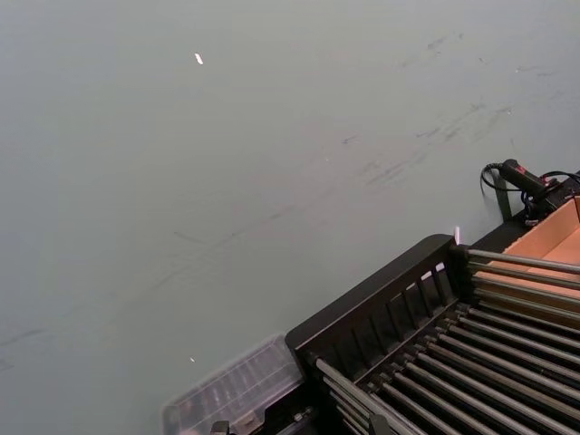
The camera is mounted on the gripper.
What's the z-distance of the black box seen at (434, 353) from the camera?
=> Close to 37.2 centimetres.
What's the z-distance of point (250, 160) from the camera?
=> Close to 39.7 centimetres.
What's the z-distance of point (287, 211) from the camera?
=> Close to 42.7 centimetres.
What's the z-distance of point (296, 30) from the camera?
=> Close to 36.9 centimetres.
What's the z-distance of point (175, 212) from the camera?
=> Close to 38.5 centimetres.
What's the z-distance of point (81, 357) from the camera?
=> Close to 38.8 centimetres.
